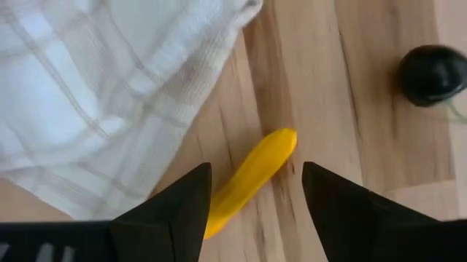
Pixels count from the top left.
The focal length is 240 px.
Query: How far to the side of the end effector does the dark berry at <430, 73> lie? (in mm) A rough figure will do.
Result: right by 66 mm
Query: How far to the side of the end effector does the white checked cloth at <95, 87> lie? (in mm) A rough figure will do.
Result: left by 65 mm
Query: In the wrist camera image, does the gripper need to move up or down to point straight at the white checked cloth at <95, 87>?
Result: up
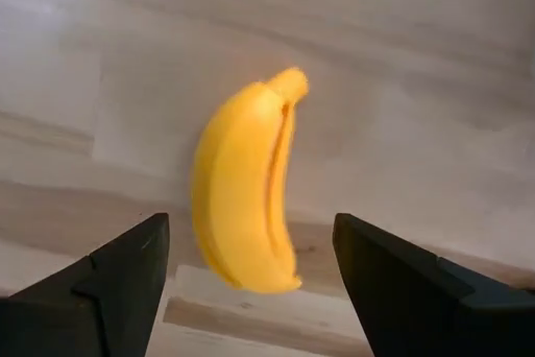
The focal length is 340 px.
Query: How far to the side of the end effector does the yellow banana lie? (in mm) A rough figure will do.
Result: left by 4 mm
